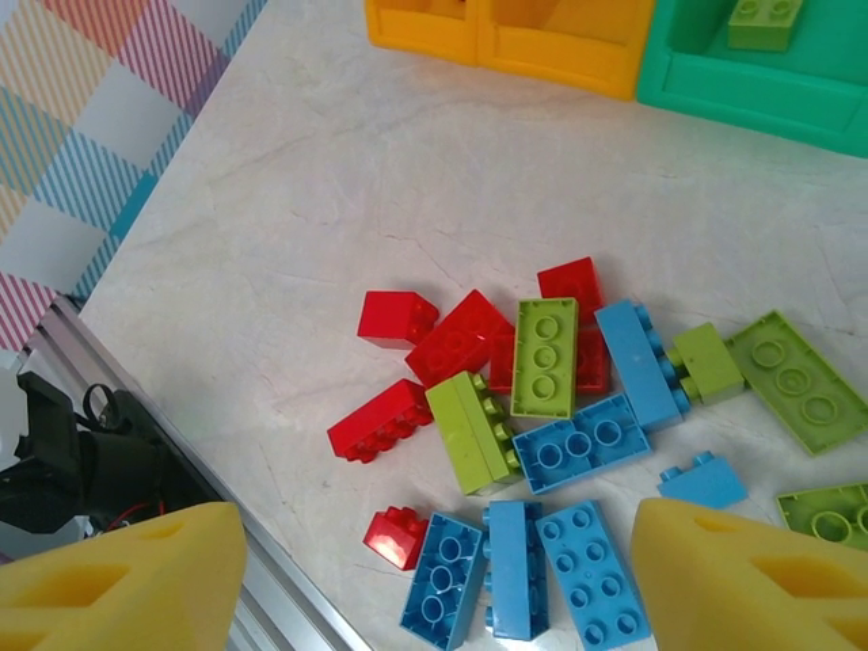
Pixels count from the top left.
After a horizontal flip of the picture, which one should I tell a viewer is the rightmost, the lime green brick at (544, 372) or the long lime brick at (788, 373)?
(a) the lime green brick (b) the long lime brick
(a) the lime green brick
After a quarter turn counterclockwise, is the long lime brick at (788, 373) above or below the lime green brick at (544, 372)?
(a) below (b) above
(b) above
